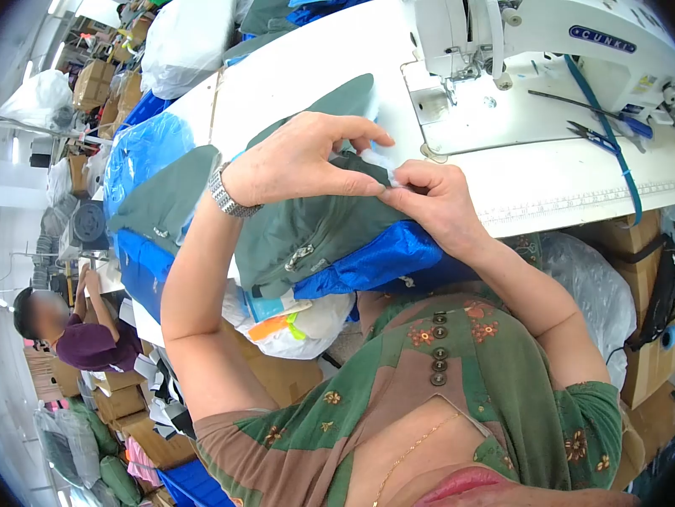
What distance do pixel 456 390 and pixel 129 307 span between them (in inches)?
42.57

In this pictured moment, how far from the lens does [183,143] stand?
49.9 centimetres

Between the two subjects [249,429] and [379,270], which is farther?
[379,270]

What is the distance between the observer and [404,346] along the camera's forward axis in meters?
0.240

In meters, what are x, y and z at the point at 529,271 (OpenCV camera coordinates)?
(0.200, 0.020, 0.217)

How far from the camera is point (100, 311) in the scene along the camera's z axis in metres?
0.724

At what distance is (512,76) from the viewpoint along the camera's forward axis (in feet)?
0.836

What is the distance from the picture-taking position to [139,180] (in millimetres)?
553

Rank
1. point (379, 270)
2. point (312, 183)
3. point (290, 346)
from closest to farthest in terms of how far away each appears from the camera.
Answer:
point (312, 183) → point (379, 270) → point (290, 346)

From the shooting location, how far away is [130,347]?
2.753 feet

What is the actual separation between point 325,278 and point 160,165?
561 mm

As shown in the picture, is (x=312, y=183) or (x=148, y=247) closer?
(x=312, y=183)

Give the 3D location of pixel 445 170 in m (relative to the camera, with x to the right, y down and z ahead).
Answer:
(0.088, -0.067, 0.192)

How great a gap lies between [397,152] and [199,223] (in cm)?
28.0

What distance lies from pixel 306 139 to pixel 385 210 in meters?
0.109

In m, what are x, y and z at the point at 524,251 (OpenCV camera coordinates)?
(0.362, -0.001, 0.410)

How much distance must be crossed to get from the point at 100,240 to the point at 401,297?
93.4 cm

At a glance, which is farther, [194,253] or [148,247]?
[148,247]

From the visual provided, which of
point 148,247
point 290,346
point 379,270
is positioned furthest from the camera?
point 290,346

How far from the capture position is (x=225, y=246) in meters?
0.218

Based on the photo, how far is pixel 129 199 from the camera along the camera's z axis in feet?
1.656

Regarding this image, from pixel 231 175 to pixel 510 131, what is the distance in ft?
1.157

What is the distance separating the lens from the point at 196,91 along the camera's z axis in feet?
1.666
